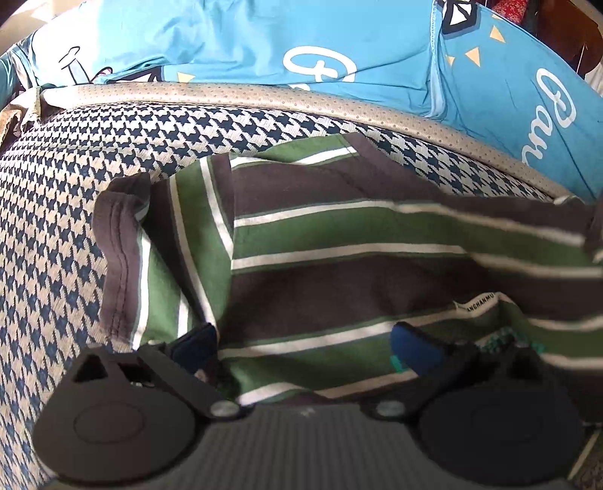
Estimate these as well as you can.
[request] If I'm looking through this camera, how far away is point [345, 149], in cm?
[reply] 20.9cm
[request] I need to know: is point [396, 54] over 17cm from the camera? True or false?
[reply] true
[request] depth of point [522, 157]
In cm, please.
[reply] 26.5cm
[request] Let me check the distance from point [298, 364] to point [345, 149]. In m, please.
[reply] 0.161m
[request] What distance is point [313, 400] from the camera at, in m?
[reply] 0.131m
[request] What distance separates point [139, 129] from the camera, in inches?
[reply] 9.2in
